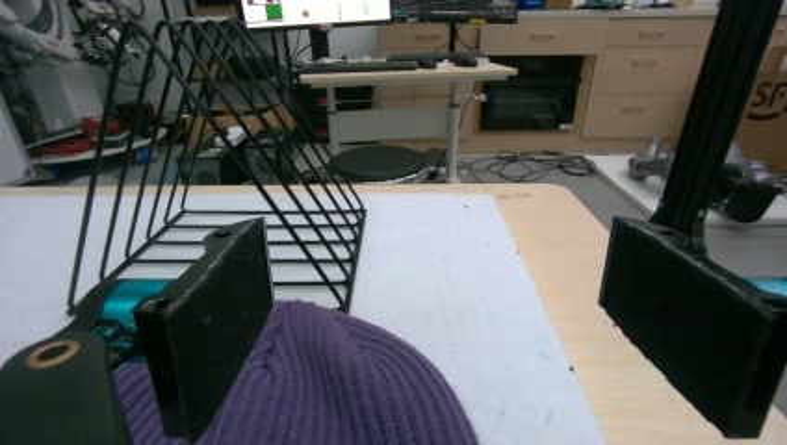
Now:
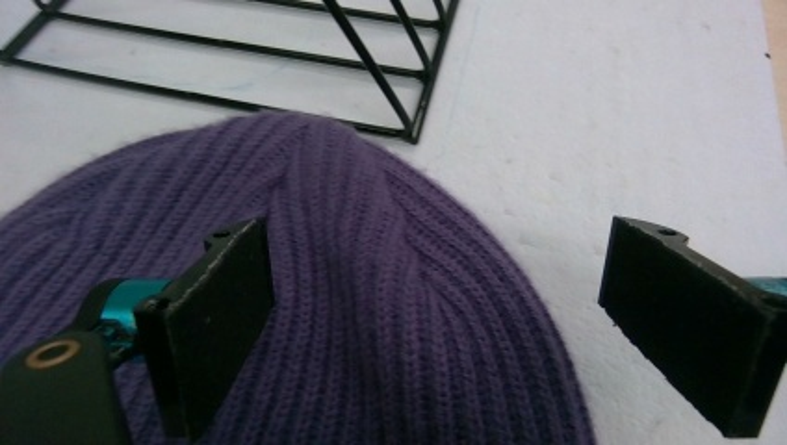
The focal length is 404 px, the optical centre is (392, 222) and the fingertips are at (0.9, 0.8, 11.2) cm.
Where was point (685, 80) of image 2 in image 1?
[483, 267]
